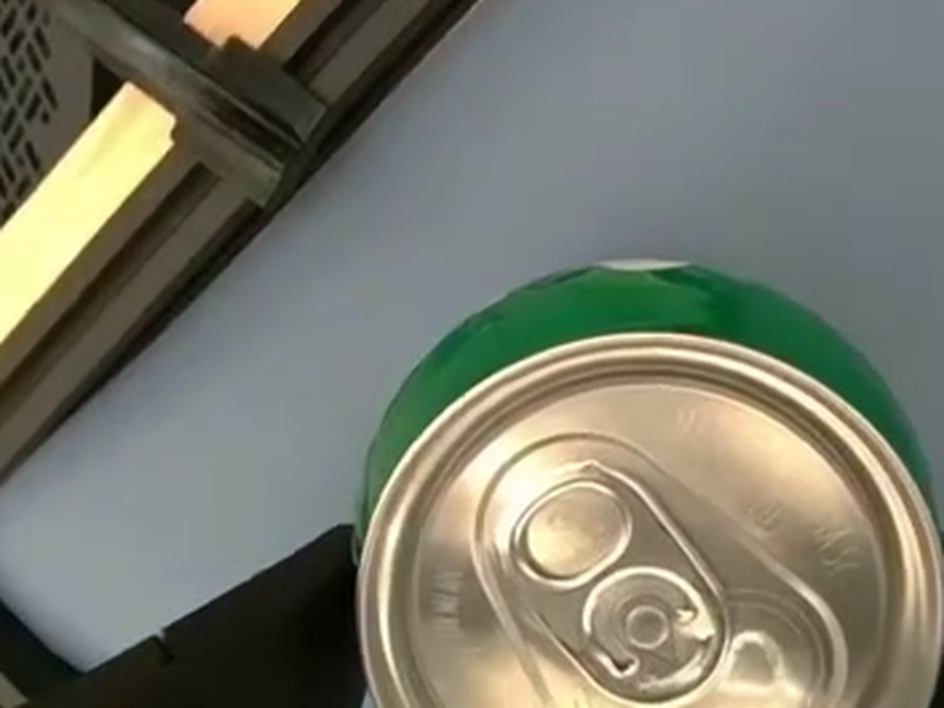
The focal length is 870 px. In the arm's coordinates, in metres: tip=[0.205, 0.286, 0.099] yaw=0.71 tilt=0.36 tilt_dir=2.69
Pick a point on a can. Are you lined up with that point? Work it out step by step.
Can: pixel (651, 647)
Spot straight below the gripper: (640, 569)
Gap right in the picture ~ 0.002 m
Gap up in the picture ~ -0.003 m
Picture right, in the arm's axes = (cos(yaw), sin(yaw)) = (cos(0.71), sin(0.71)) = (0.758, 0.652)
Picture up, in the arm's axes = (-sin(yaw), cos(yaw)) = (-0.652, 0.758)
Move = gap right * picture right + gap up * picture up = 0.002 * (0.758, 0.652) + (-0.003) * (-0.652, 0.758) = (0.003, -0.001) m
Target = tip + move = (0.205, 0.286) + (0.003, -0.001) = (0.208, 0.285) m
Distance to move = sqrt(0.003**2 + (-0.001)**2) = 0.003 m
Lined up (within 0.02 m)? 0.003 < 0.02, so yes
